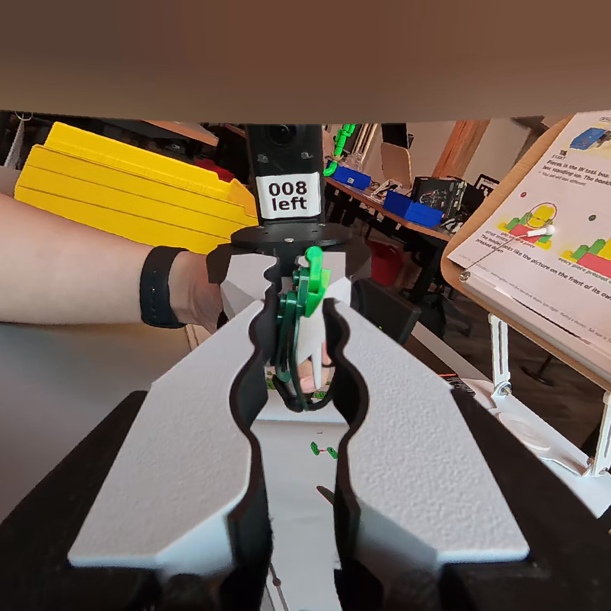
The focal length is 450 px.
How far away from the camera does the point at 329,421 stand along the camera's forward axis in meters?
0.380

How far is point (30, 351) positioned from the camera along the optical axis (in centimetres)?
33.5

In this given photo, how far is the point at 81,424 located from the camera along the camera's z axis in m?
0.283

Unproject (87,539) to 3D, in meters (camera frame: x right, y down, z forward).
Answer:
(-0.032, 0.035, 0.063)

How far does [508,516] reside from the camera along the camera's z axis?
6.6 cm

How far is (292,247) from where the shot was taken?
0.255 m

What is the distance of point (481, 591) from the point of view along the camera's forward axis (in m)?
0.056

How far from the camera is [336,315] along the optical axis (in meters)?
0.121

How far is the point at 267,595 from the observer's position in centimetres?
21.9

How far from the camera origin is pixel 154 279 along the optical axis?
1.132ft

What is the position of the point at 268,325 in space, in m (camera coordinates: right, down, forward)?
(-0.011, 0.007, 0.124)

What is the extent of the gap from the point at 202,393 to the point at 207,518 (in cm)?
3.1

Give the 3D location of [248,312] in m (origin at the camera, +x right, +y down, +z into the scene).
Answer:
(-0.016, 0.003, 0.123)
